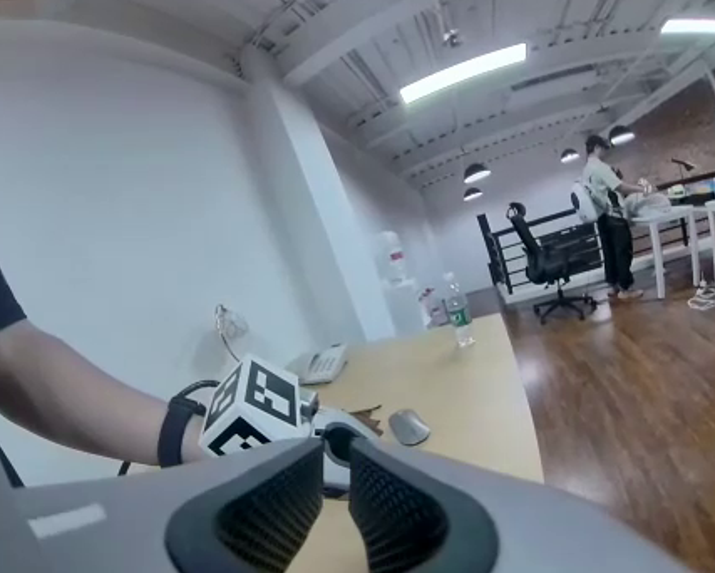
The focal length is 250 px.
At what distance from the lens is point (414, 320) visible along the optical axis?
205.2 centimetres

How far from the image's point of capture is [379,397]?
0.620 m

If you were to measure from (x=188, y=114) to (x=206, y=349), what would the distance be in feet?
4.124

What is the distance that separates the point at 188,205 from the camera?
99.3cm

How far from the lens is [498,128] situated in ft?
13.105

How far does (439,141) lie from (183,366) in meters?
5.245

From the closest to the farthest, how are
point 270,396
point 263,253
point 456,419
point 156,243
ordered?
point 270,396 < point 456,419 < point 156,243 < point 263,253

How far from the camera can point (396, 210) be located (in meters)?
4.063

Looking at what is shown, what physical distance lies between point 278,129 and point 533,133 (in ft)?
18.914

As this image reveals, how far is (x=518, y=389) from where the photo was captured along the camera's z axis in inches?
17.35

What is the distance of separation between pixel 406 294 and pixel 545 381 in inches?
47.70

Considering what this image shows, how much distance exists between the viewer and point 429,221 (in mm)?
5771

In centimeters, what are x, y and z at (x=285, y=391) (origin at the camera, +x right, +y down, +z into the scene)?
(-6.2, 9.0, 20.0)

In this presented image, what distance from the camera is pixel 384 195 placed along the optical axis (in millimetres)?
3798

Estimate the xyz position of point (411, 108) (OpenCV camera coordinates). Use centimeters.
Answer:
(71.7, -235.0, 301.2)

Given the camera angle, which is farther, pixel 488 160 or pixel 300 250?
pixel 488 160

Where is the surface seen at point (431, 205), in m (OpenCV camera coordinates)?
(1.696, -1.887, 5.717)

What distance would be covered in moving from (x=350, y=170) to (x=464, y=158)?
3.666m

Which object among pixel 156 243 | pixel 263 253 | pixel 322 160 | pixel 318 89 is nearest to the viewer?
pixel 156 243

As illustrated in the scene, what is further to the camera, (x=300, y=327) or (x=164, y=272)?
(x=300, y=327)

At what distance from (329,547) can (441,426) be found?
28.9 cm

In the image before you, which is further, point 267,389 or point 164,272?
point 164,272

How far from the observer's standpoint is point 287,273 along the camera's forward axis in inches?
57.01
